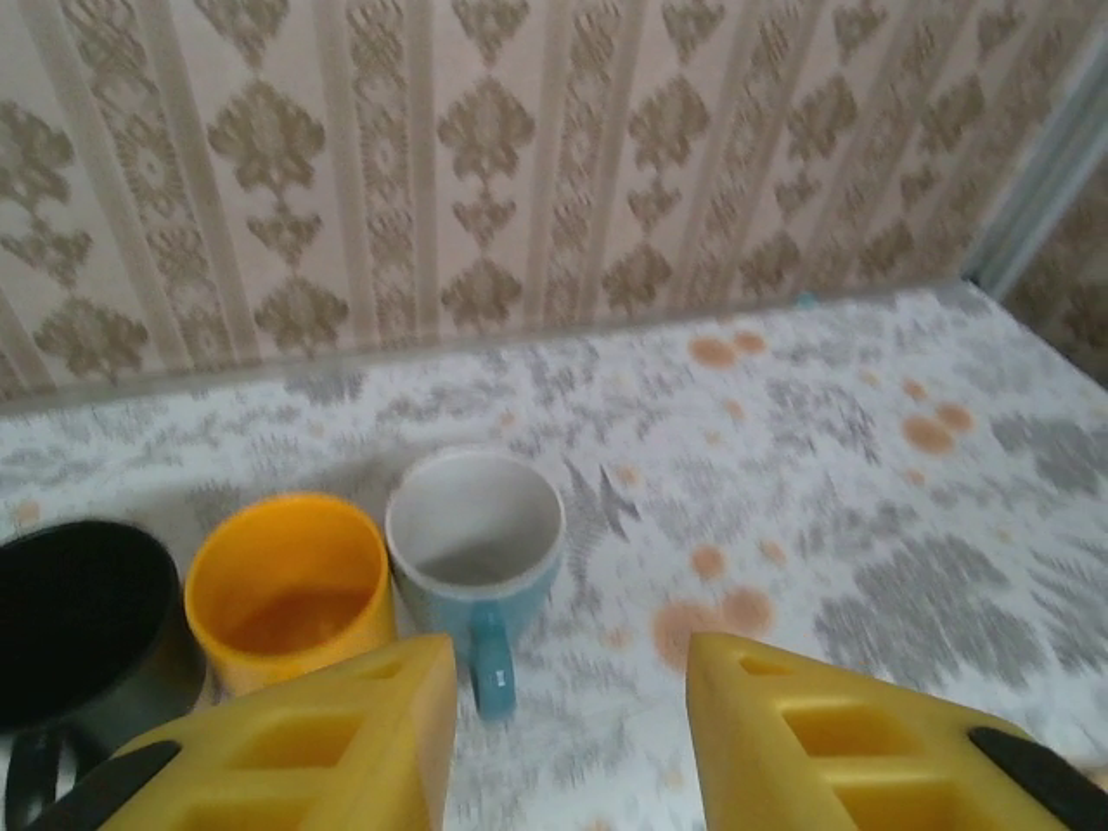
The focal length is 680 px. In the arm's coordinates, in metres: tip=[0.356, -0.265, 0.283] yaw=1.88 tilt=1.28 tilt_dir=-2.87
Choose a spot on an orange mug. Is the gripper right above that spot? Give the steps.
Orange mug: pixel (284, 589)
Where the gripper would land: below the picture
Gap right in the picture ≈ -0.116 m
Gap up in the picture ≈ 0.144 m
Picture right, in the arm's axes = (cos(yaw), sin(yaw)) = (cos(1.88), sin(1.88)) = (-0.304, 0.953)
Picture up, in the arm's axes = (-sin(yaw), cos(yaw)) = (-0.953, -0.304)
Move = gap right × picture right + gap up × picture up = -0.116 × (-0.304, 0.953) + 0.144 × (-0.953, -0.304) = (-0.102, -0.154) m
Goal = tip + move = (0.356, -0.265) + (-0.102, -0.154) = (0.254, -0.419) m
Distance to move = √((-0.102)² + (-0.154)²) = 0.185 m
Lined up (within 0.02 m)? 0.185 ≥ 0.02, so no
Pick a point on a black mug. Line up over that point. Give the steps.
Black mug: pixel (68, 624)
Where the gripper would land: below the picture
Gap right in the picture ≈ -0.196 m
Gap up in the picture ≈ 0.109 m
Picture right, in the arm's axes = (cos(yaw), sin(yaw)) = (cos(1.88), sin(1.88)) = (-0.304, 0.953)
Picture up, in the arm's axes = (-sin(yaw), cos(yaw)) = (-0.953, -0.304)
Move = gap right × picture right + gap up × picture up = -0.196 × (-0.304, 0.953) + 0.109 × (-0.953, -0.304) = (-0.044, -0.220) m
Goal = tip + move = (0.356, -0.265) + (-0.044, -0.220) = (0.312, -0.485) m
Distance to move = √((-0.044)² + (-0.220)²) = 0.224 m
Lined up before the move (within 0.02 m)? 0.224 ≥ 0.02, so no
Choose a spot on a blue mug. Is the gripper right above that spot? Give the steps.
Blue mug: pixel (475, 537)
Where the gripper would land: below the picture
Gap right in the picture ≈ -0.022 m
Gap up in the picture ≈ 0.170 m
Picture right, in the arm's axes = (cos(yaw), sin(yaw)) = (cos(1.88), sin(1.88)) = (-0.304, 0.953)
Picture up, in the arm's axes = (-sin(yaw), cos(yaw)) = (-0.953, -0.304)
Move = gap right × picture right + gap up × picture up = -0.022 × (-0.304, 0.953) + 0.170 × (-0.953, -0.304) = (-0.155, -0.073) m
Goal = tip + move = (0.356, -0.265) + (-0.155, -0.073) = (0.201, -0.338) m
Distance to move = √((-0.155)² + (-0.073)²) = 0.171 m
Lined up (within 0.02 m)? 0.171 ≥ 0.02, so no
